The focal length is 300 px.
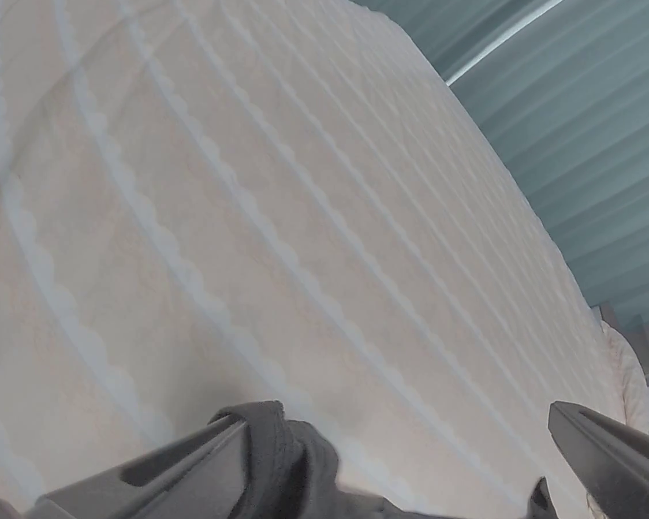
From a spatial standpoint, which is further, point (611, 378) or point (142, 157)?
point (611, 378)

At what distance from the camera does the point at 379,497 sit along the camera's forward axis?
0.635 ft

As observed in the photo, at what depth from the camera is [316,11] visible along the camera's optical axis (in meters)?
0.52

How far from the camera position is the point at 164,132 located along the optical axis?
0.776 ft

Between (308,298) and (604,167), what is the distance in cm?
140.2

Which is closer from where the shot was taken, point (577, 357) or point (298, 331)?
point (298, 331)

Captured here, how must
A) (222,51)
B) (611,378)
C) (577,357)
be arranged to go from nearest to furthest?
(222,51) → (577,357) → (611,378)

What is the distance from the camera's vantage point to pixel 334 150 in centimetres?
35.3

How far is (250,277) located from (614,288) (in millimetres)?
1731

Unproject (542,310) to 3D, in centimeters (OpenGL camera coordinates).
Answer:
(47.5, -11.7, -54.1)

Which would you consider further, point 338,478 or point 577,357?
point 577,357

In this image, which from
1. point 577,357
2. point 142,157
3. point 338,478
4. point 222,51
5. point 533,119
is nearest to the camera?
point 338,478

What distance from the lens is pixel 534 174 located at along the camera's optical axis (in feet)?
3.59

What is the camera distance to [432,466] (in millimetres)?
230

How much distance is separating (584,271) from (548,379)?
113.3cm

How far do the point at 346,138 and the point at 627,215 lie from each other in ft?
4.59

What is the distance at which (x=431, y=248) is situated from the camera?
1.254 feet

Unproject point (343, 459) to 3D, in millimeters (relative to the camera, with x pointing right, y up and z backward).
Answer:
(7, -147, -199)

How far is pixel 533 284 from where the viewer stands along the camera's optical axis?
57.3 cm

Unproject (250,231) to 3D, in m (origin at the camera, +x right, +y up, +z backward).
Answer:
(-0.060, 0.022, -0.246)

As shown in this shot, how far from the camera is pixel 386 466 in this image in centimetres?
21.1

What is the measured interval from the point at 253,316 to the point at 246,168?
0.13 metres

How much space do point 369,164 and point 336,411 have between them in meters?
0.30
